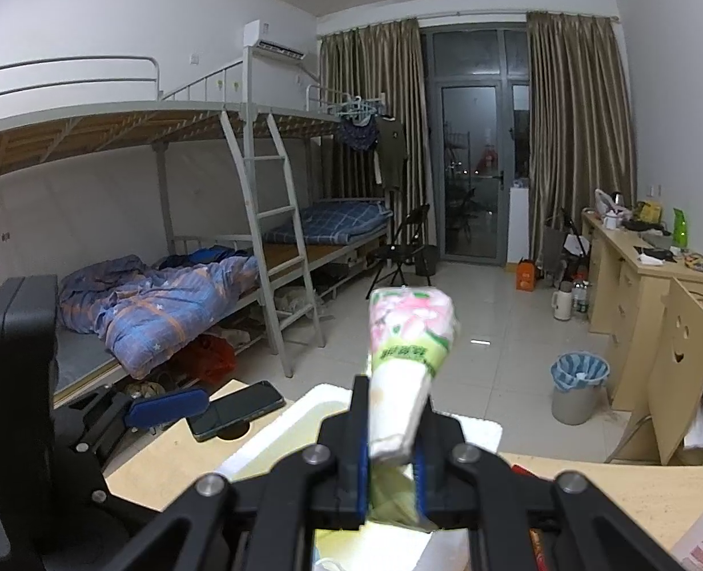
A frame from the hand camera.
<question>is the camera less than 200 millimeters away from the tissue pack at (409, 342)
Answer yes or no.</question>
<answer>yes</answer>
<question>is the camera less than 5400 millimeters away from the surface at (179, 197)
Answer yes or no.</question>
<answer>yes</answer>
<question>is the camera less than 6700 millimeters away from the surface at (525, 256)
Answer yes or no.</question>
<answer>yes</answer>
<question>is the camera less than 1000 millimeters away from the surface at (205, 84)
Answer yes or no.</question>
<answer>no</answer>
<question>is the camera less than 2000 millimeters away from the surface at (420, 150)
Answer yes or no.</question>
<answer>no</answer>
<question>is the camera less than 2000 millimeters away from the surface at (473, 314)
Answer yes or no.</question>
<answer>no</answer>
